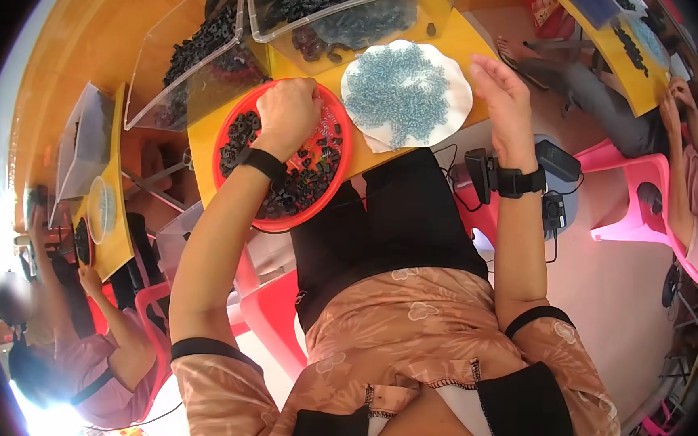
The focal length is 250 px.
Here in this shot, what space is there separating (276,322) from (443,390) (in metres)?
0.327

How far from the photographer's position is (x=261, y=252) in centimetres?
91.4

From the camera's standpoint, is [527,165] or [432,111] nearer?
[527,165]

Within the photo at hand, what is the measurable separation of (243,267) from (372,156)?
1.750 feet

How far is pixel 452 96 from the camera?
0.313 meters

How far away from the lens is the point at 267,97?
0.908 feet

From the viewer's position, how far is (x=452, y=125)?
30.8 centimetres

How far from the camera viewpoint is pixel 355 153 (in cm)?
37.4

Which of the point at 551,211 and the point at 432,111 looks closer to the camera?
the point at 432,111

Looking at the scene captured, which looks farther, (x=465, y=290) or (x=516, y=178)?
(x=465, y=290)

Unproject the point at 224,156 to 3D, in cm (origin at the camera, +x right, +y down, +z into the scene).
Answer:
(-20.9, -10.3, 37.5)

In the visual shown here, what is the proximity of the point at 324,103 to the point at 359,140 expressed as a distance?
0.080 metres

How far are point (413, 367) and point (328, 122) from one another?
0.338 metres

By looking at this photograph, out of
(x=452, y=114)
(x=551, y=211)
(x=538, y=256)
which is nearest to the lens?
(x=538, y=256)

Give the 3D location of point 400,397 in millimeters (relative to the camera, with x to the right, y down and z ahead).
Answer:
(44, 158, 176)

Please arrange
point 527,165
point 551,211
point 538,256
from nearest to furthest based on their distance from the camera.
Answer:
point 527,165 → point 538,256 → point 551,211

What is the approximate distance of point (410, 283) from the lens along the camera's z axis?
0.321m

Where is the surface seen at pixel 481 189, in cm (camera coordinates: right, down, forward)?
(16.9, -3.7, 28.8)

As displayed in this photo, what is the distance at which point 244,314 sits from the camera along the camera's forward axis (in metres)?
0.404

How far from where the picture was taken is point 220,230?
22.1 cm

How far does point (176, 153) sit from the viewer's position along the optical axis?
1015 millimetres

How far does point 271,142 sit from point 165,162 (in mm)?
1119

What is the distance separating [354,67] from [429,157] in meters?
0.214
